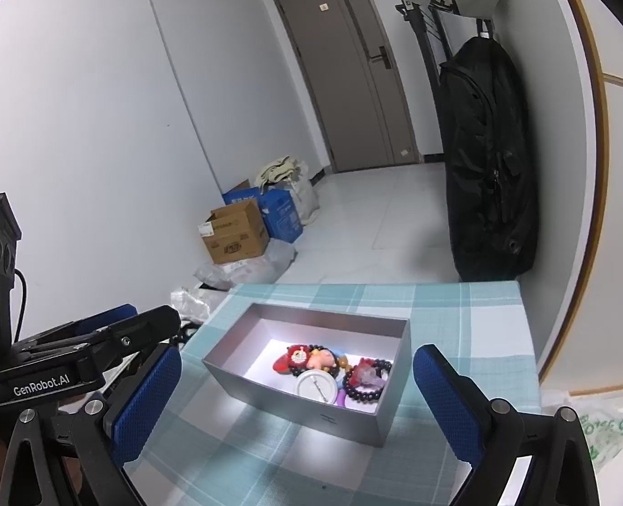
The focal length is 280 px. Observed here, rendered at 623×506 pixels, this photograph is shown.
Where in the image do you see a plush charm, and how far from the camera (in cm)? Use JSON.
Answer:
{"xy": [314, 357], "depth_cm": 26.4}

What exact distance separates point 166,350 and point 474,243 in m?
0.492

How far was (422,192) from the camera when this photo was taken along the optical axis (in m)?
1.699

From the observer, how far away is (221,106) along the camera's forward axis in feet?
4.671

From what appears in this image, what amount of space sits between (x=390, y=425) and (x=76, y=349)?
0.750 feet

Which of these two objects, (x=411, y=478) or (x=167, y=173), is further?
(x=167, y=173)

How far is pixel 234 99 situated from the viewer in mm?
1525

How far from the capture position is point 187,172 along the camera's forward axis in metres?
1.232

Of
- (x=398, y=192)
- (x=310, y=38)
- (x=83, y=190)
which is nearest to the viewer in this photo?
(x=83, y=190)

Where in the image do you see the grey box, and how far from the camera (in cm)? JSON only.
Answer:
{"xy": [246, 385], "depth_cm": 22.1}

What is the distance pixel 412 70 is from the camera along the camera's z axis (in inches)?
72.29

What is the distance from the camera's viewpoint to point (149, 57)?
942mm

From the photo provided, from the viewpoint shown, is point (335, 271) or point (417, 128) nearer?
point (335, 271)

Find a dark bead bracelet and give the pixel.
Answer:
(366,385)

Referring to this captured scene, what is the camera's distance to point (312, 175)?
2.460 m

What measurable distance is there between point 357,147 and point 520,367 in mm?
2508

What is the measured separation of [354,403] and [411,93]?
7.899 feet

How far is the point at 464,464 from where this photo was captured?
14.4cm

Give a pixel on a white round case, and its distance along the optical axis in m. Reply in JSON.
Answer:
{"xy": [314, 387], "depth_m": 0.242}

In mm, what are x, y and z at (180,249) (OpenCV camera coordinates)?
(-605, -22, 1195)

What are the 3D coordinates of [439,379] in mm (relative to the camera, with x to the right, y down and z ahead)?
(44, 43, 82)
